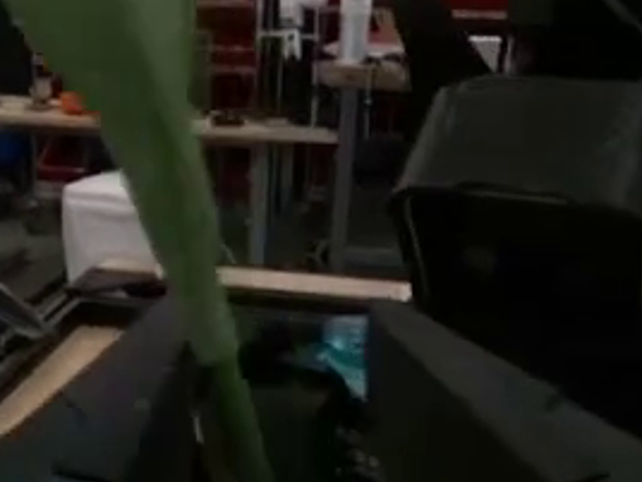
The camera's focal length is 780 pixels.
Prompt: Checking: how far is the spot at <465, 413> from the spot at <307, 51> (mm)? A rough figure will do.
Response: 2509

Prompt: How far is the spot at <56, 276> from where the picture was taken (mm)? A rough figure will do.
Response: 3059

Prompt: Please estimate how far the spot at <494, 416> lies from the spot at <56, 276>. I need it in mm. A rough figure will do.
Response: 3182

